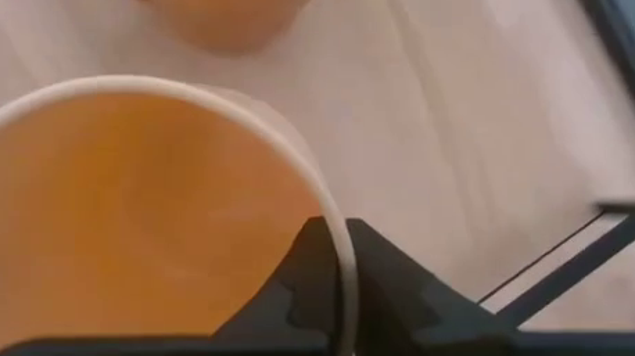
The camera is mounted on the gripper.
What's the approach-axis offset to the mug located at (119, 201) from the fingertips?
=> Roughly 4.0 centimeters ahead of the tips.
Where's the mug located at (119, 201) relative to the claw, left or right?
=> It's left for the mug located at (119, 201).
